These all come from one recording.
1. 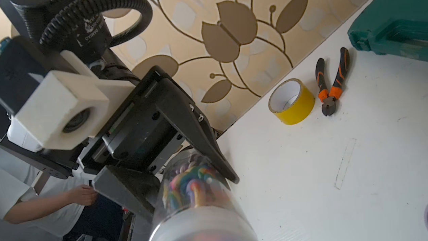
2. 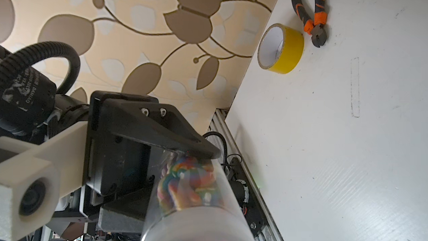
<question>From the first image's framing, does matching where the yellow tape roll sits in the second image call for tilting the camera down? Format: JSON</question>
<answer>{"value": "yes"}</answer>
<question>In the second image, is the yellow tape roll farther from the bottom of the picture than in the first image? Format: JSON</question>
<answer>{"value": "yes"}</answer>
